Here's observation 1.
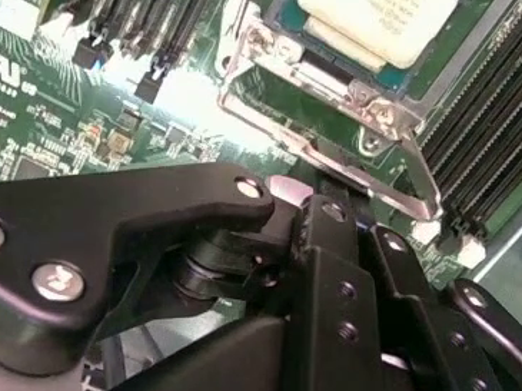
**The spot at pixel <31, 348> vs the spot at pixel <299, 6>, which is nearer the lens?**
spot at pixel <31, 348>

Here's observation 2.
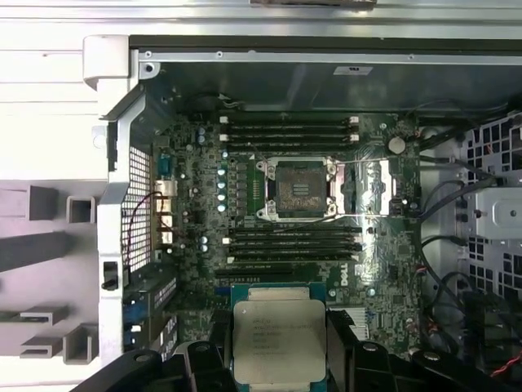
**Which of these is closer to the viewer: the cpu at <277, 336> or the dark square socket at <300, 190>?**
cpu

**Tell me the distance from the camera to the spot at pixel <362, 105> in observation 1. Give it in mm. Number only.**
189

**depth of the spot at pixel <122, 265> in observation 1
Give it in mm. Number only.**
97

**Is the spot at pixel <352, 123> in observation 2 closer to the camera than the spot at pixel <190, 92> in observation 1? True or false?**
False.

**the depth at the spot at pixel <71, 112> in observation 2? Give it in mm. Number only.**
390

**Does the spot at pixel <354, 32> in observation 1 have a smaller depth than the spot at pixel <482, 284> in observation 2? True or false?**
True.

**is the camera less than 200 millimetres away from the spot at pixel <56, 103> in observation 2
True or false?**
False.

